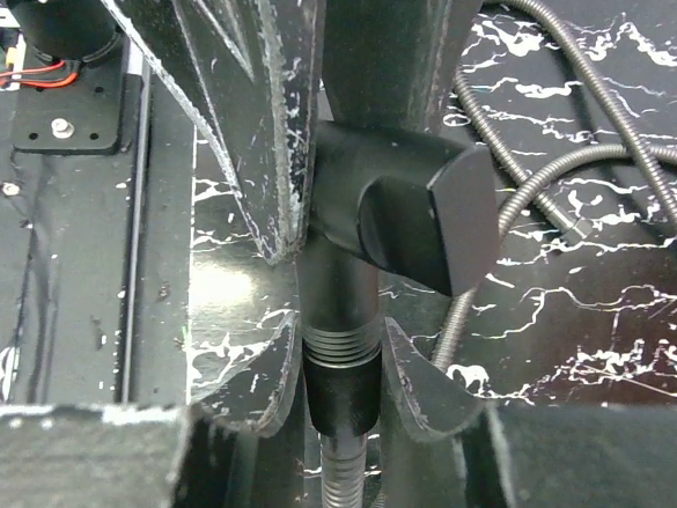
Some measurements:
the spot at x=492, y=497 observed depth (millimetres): 30
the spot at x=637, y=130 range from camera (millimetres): 401
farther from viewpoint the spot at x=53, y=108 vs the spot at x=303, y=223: spot at x=53, y=108
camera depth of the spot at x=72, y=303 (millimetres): 299
